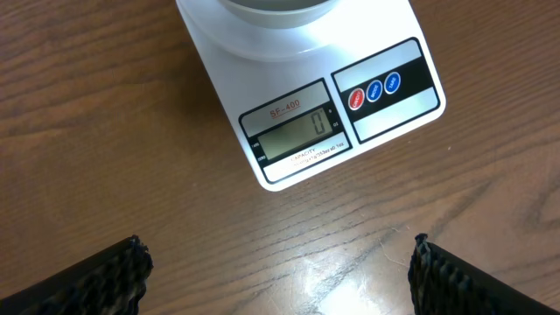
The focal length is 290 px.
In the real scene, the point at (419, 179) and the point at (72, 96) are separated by 28 centimetres, point to point.
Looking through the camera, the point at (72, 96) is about 22 centimetres away.
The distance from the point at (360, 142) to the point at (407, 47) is 8 centimetres.
